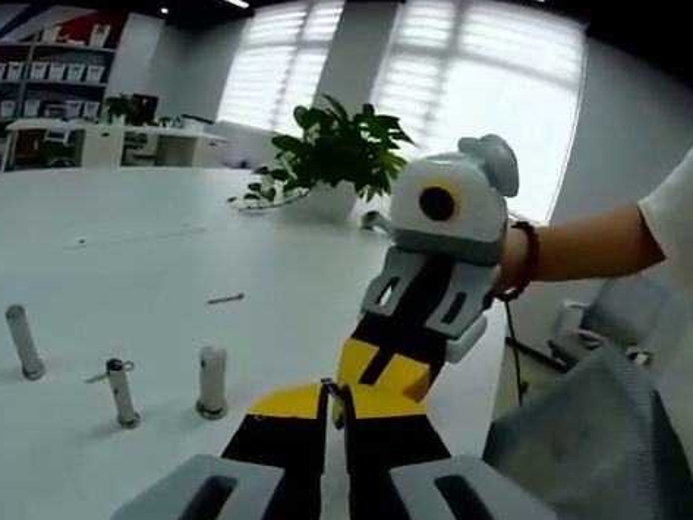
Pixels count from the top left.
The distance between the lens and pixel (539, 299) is 2060 mm.
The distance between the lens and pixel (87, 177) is 631 mm.
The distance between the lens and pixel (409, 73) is 2397 mm.
